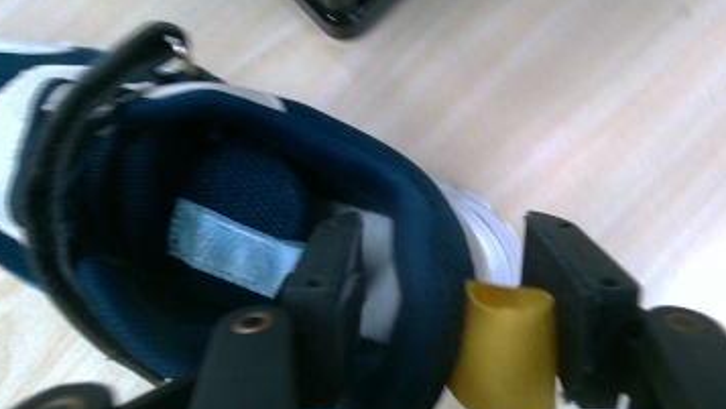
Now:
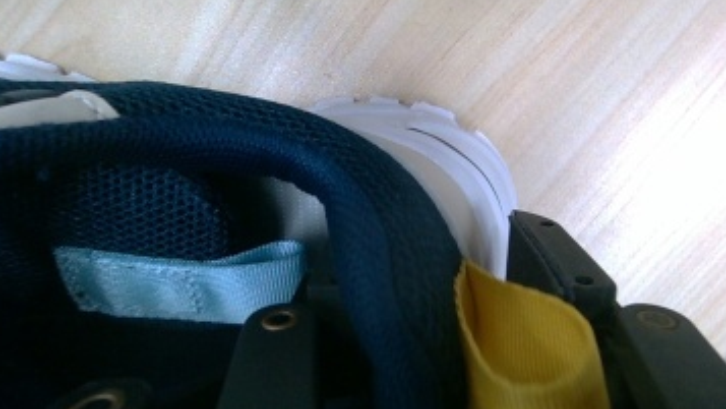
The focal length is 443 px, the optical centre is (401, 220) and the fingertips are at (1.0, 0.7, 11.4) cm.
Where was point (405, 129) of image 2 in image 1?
[455, 200]
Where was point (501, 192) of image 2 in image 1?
[513, 261]
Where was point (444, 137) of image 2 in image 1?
[481, 214]
